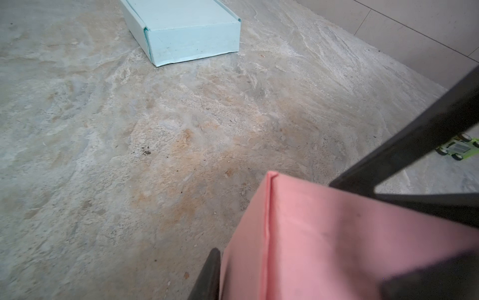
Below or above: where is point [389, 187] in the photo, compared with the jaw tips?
above
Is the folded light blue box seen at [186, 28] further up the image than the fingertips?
yes
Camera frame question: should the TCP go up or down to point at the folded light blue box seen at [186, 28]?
up
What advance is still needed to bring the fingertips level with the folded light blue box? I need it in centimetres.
22.0
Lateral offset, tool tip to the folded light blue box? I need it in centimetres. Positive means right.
-5.8
